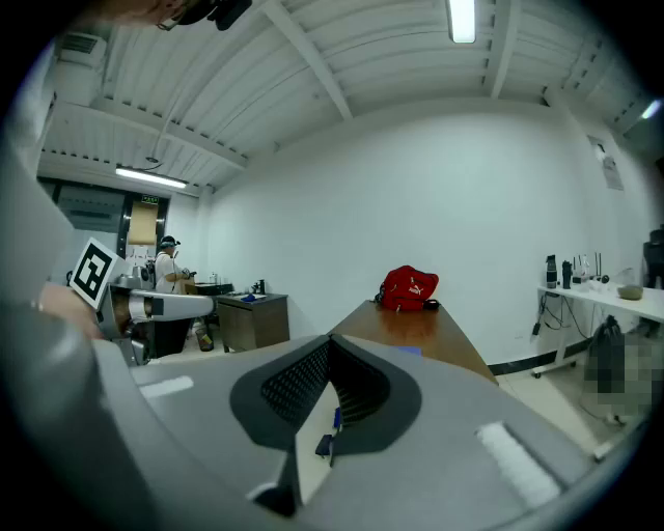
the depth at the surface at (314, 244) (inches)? Approximately 61.7 inches.
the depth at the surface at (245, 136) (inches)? Approximately 66.8 inches.
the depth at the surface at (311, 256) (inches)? Approximately 62.3 inches.
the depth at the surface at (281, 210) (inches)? Approximately 70.3 inches.
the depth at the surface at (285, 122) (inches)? Approximately 61.4 inches.
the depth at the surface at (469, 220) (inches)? Approximately 38.5 inches.
